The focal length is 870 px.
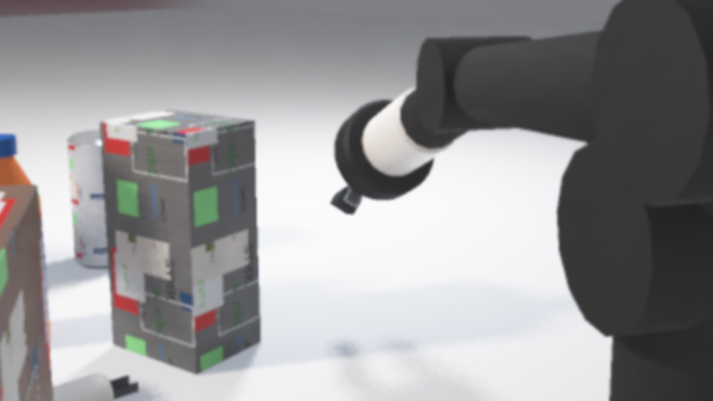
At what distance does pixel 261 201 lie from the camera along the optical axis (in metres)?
1.05

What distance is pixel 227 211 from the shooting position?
1.996ft

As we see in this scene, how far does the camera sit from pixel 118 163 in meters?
0.61

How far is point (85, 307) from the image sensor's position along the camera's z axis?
73.2 centimetres

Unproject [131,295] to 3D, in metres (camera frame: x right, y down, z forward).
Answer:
(-0.160, 0.067, 0.633)

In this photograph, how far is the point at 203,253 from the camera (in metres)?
0.60

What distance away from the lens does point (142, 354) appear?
0.64m

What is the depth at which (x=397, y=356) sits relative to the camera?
0.63m

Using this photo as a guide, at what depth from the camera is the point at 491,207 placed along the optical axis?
1015mm

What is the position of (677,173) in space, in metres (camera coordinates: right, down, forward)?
(0.078, -0.007, 0.210)

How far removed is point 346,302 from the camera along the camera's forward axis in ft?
2.41

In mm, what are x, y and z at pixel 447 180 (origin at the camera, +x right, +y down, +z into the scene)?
(121, -28, 1150)
